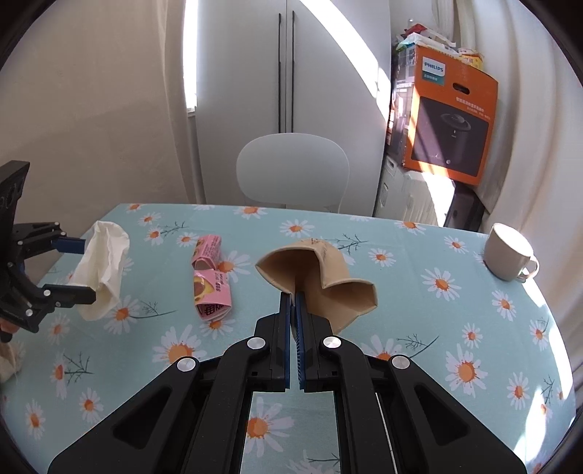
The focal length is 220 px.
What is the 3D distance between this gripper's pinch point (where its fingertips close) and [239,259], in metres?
0.189

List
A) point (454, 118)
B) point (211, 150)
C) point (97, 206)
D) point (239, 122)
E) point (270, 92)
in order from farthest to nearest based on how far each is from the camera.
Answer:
point (211, 150) → point (239, 122) → point (270, 92) → point (454, 118) → point (97, 206)

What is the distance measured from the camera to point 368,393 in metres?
0.051

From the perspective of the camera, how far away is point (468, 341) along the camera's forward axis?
181 mm

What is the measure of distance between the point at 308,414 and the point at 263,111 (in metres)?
1.135

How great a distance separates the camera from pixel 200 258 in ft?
0.848

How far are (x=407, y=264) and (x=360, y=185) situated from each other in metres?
0.918

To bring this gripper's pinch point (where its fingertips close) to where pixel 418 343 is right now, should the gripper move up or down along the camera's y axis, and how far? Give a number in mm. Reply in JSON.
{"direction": "down", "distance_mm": 70}

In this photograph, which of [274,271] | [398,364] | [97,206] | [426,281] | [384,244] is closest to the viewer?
[398,364]

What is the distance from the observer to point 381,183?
109.3 cm

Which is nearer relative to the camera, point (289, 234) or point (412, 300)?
point (412, 300)

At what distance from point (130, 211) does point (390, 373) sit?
1.847 feet

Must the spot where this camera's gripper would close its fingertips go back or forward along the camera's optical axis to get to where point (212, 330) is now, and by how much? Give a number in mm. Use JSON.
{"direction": "forward", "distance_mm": 85}

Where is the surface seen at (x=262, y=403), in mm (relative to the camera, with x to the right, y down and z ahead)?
(-20, 136, 155)

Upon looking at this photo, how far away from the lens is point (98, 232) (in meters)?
0.165

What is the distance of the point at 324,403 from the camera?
155mm

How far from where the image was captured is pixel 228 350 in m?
0.073

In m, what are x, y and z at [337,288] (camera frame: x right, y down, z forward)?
(0.029, 0.025, 0.123)

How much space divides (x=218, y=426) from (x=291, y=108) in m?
1.117

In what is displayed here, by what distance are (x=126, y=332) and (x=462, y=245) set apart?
55.1 centimetres

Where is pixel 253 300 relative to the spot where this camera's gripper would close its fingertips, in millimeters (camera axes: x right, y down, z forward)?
(-38, 28, 120)

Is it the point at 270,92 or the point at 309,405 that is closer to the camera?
the point at 309,405

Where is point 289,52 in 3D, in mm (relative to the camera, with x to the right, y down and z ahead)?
(16, -871, 746)

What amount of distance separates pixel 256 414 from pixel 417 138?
0.938m

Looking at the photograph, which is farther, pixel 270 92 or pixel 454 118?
pixel 270 92

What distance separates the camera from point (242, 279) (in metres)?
0.275

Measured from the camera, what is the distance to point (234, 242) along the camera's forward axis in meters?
0.337
